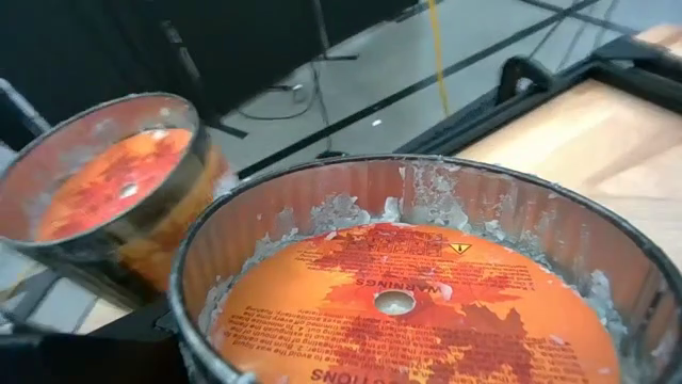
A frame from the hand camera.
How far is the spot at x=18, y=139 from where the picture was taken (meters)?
about 1.904m

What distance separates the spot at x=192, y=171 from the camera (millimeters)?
about 123mm

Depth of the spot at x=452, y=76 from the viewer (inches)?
about 79.0in

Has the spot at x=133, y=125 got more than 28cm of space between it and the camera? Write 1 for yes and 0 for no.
0

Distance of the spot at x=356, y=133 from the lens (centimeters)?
about 182.0cm

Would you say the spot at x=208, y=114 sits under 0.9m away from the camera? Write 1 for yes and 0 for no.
0

